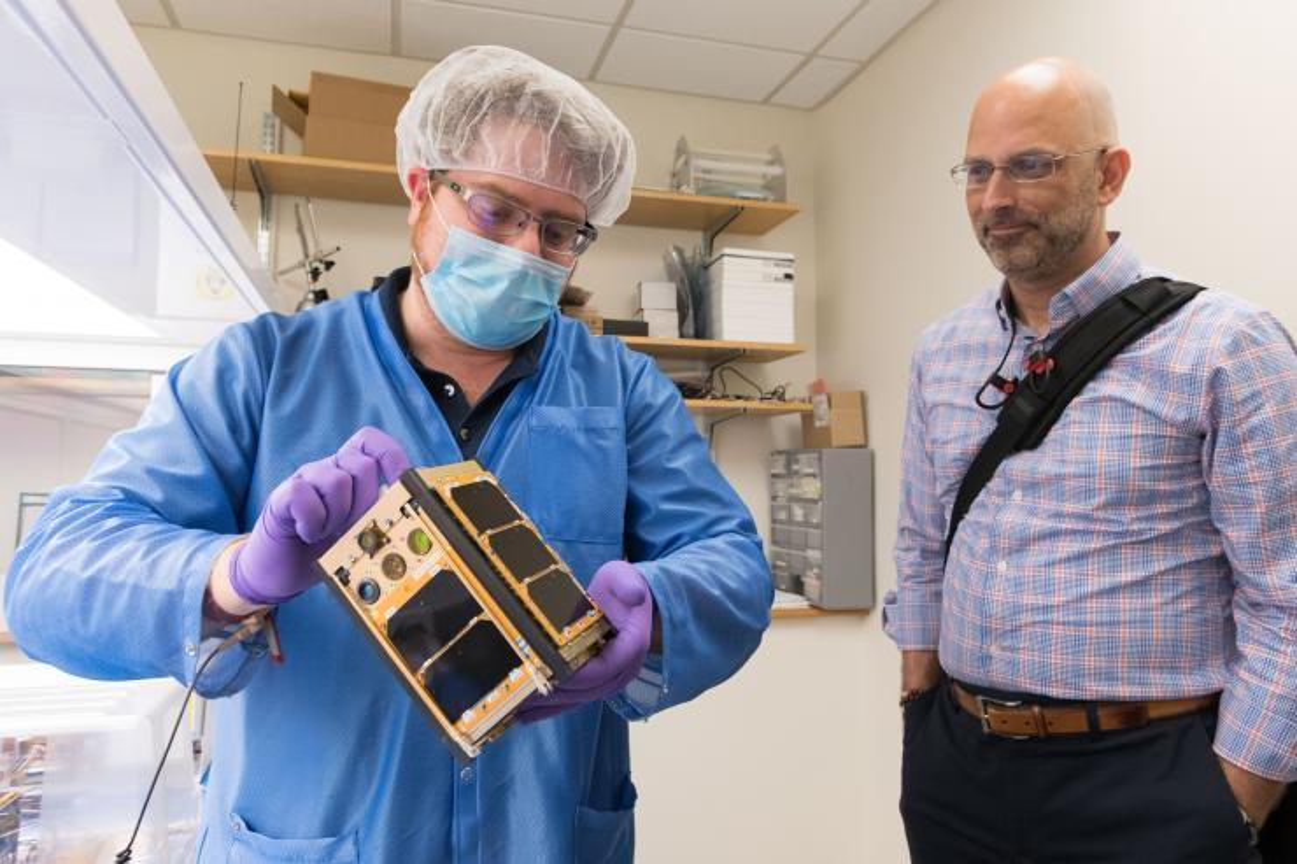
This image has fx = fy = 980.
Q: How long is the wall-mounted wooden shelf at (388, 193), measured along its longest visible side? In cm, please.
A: 125.1
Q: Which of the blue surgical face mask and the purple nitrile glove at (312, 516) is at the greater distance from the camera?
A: blue surgical face mask
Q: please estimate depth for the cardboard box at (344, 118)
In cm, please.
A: 199.8
